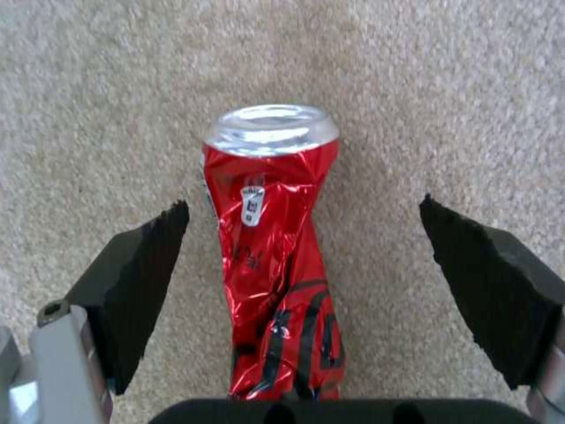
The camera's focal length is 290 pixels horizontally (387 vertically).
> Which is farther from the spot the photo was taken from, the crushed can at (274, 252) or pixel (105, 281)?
the crushed can at (274, 252)
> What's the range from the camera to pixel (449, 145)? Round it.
approx. 13 centimeters
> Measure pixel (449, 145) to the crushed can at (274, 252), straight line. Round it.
approx. 9 centimeters
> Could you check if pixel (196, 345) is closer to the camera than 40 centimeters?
yes
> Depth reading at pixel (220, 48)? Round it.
approx. 16 centimeters
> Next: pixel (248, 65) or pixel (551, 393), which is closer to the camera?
pixel (551, 393)
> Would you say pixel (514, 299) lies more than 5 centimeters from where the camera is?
yes
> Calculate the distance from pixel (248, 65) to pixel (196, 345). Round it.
approx. 12 centimeters
